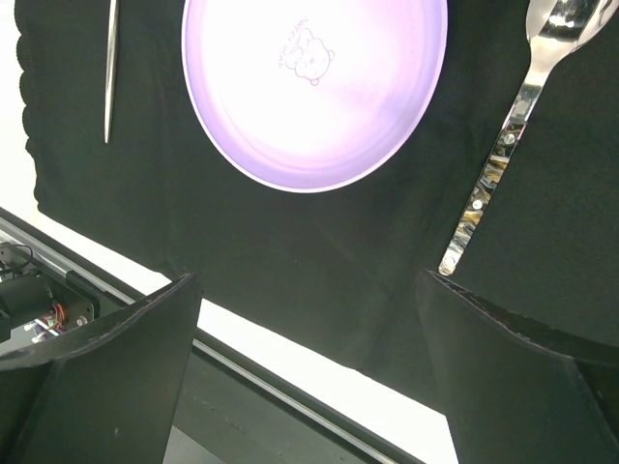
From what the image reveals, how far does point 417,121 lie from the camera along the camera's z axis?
0.239m

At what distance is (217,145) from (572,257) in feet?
0.883

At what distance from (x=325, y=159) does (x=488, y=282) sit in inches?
5.95

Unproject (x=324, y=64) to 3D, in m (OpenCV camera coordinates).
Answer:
(0.010, -0.126, 0.275)

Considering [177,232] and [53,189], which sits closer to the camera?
[177,232]

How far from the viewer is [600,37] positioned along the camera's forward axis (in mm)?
209

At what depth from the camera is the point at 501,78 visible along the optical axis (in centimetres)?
23.3

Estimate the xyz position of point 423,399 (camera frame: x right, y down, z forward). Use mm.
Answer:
(96, 139, 320)

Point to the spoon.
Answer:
(504, 145)

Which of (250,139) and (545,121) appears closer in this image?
(545,121)

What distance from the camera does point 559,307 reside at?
0.838ft

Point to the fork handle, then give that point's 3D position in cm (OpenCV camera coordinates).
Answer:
(111, 68), at (-19.3, -16.4, 36.3)

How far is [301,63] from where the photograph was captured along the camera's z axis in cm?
28.2

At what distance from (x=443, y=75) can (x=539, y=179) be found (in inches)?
3.59

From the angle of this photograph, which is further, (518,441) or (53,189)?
(53,189)

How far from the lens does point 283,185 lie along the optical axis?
11.61 inches

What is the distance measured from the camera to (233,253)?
1.194ft

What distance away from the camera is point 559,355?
6.7 centimetres

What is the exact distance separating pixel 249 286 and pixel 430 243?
7.01 inches
